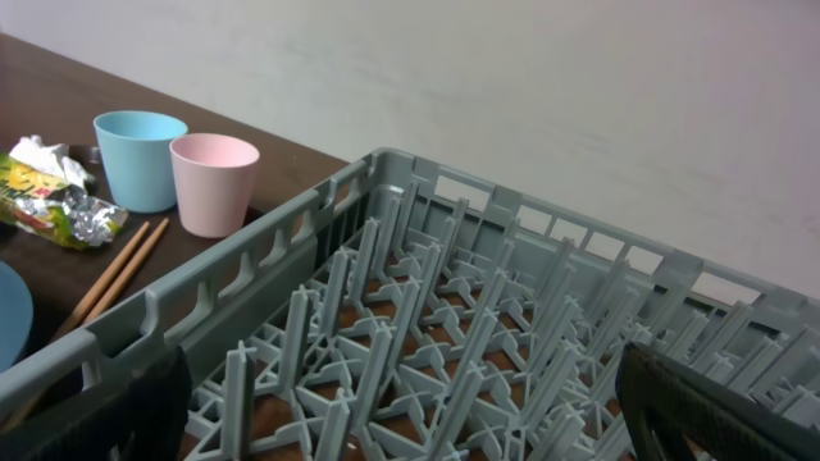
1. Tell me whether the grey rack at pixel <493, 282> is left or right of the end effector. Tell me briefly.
I'm going with right.
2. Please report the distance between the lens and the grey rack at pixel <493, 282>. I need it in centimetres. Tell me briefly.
Roughly 36.7 cm from the viewpoint.
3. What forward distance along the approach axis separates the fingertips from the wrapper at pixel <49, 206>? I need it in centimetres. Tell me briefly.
Close to 21.9 cm.
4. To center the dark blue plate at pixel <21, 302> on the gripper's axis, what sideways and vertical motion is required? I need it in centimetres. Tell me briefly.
Move 22.3 cm left and 6.7 cm down.
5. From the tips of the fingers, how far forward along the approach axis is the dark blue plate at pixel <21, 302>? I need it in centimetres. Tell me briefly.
About 12.5 cm.
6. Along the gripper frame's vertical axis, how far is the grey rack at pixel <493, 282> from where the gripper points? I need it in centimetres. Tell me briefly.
The gripper should go 12.5 cm down.
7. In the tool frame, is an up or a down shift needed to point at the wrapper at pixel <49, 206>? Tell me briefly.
It's down.
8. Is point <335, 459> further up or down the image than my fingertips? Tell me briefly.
In the image, point <335, 459> appears further down.
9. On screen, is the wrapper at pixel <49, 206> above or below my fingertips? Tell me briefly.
In the photo, the wrapper at pixel <49, 206> is above the fingertips.
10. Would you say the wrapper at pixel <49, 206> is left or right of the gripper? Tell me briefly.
Left, that's it.
